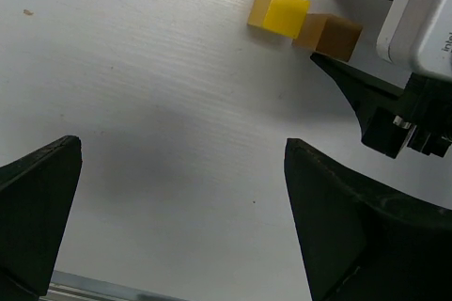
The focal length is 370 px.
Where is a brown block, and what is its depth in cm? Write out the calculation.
Position in the image: (331, 35)
Edge pixels: (322, 53), (333, 15)
Apparent span = √((333 − 322)² + (53 − 15)²) = 40 px
Physical span ≈ 2.4 cm
Depth = focal length × physical span ÷ apparent span = 370 × 2.4 ÷ 40 = 22.2 cm
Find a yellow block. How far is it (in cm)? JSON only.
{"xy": [279, 11], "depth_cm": 22.6}
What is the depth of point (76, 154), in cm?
14.8
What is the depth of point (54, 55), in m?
0.275
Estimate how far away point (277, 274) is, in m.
0.328
